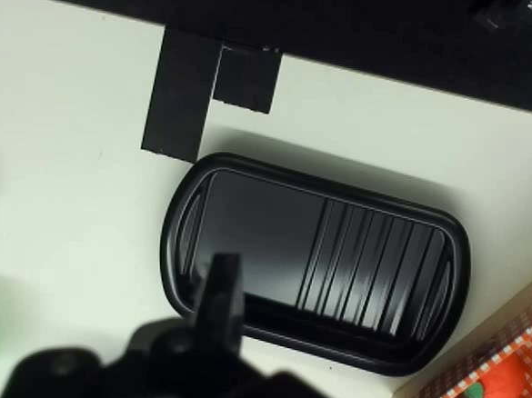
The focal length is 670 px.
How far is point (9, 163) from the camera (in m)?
0.601
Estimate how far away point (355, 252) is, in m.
0.579
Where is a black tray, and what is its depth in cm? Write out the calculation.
Position in the image: (354, 253)
Opposite edges: (163, 223), (462, 306)
Size in pixels = sqrt((462 - 163)^2 + (306 - 223)^2) = 310 px
True size: about 26.0 cm
Depth = focal length * true size / size in pixels = 670 * 26.0 / 310 = 56.2 cm
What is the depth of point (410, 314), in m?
0.588
